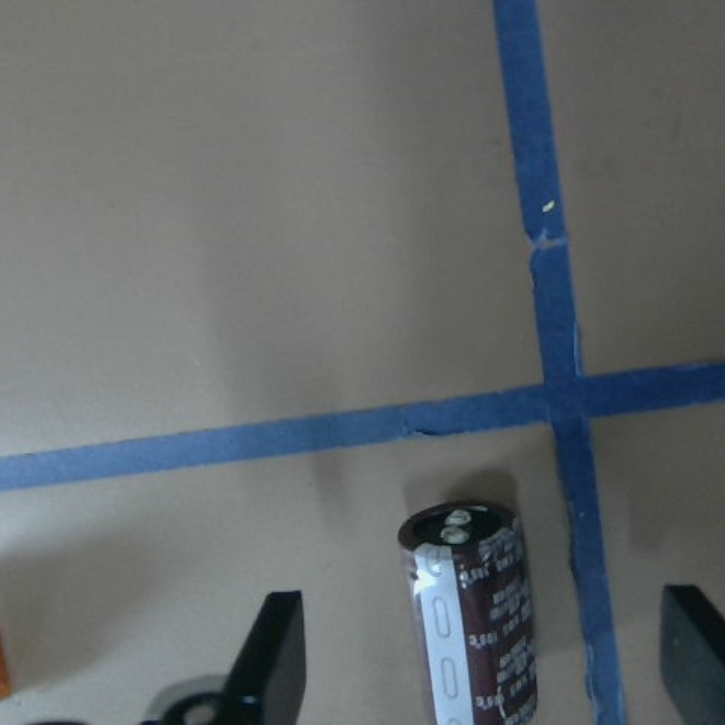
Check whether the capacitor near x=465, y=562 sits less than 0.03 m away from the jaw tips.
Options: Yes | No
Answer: Yes
